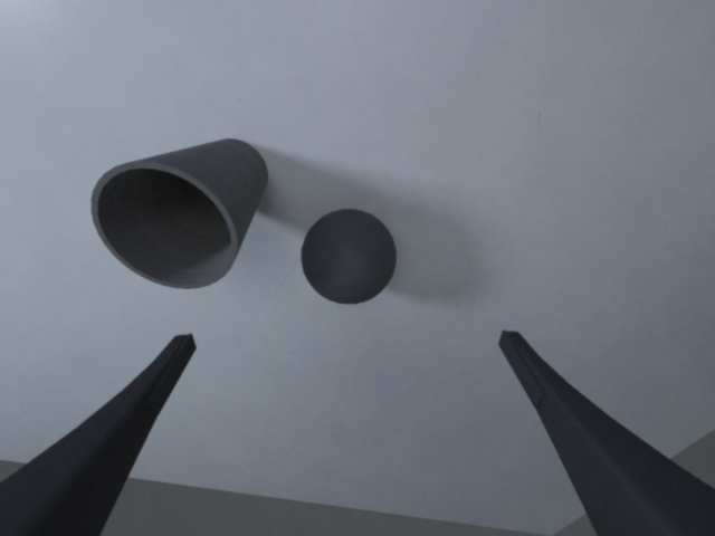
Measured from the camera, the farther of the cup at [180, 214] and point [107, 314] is point [107, 314].
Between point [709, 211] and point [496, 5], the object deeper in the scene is point [709, 211].
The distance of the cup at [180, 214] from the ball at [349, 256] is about 11.6 centimeters.
